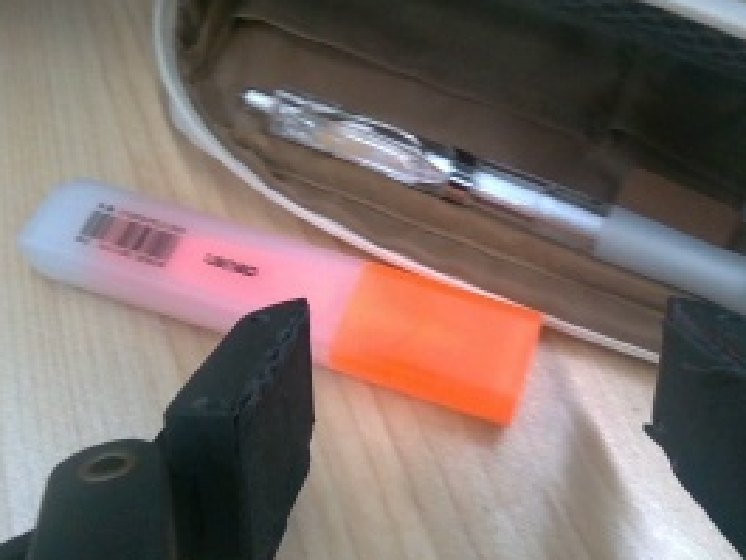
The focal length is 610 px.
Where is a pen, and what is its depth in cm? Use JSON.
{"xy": [617, 234], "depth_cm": 13.2}
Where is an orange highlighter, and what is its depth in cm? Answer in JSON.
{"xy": [440, 341], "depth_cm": 12.5}
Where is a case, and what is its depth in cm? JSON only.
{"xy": [620, 80], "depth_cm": 15.9}
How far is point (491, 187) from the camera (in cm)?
13.9
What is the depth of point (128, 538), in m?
0.055
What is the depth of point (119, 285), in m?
0.137
